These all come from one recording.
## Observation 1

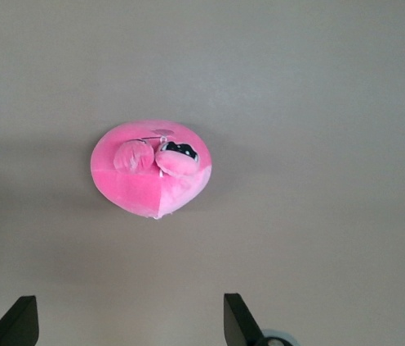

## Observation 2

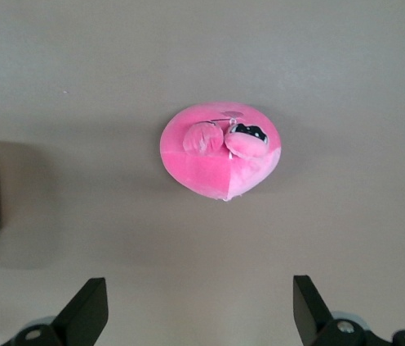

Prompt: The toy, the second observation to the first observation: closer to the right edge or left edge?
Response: Left edge

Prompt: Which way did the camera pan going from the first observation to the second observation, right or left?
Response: Left

